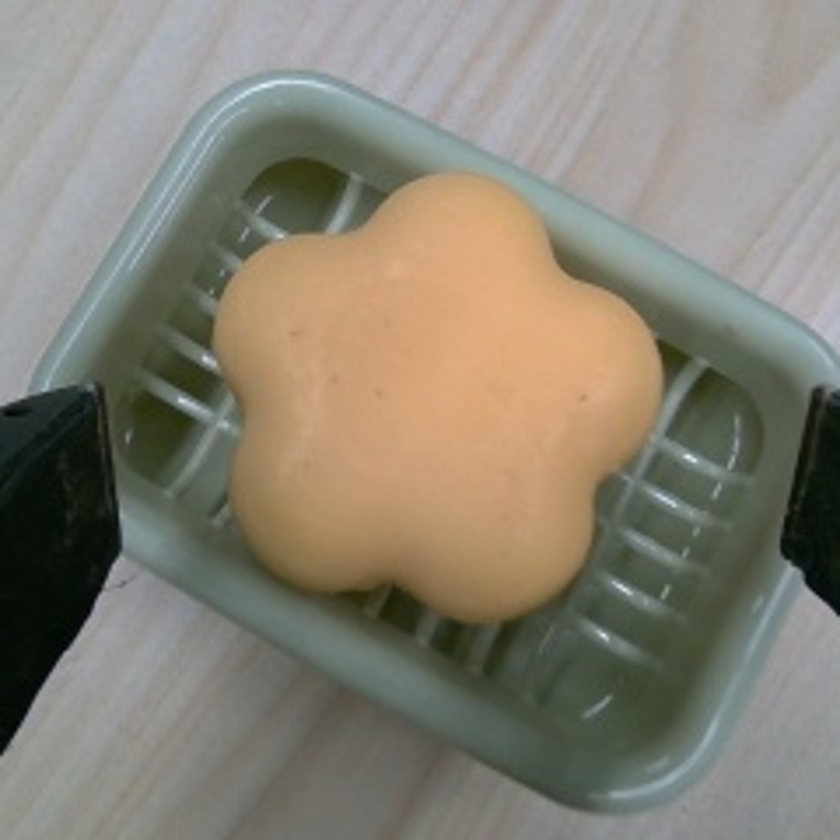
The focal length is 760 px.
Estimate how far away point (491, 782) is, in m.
0.14
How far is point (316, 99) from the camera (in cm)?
13.1
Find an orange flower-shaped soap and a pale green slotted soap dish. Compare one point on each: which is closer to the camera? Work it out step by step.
Orange flower-shaped soap: pixel (442, 376), depth ≈ 10.2 cm
Pale green slotted soap dish: pixel (586, 694), depth ≈ 13.3 cm
Depths: 10.2 < 13.3
Closer to the camera: orange flower-shaped soap
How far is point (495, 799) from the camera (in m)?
0.14
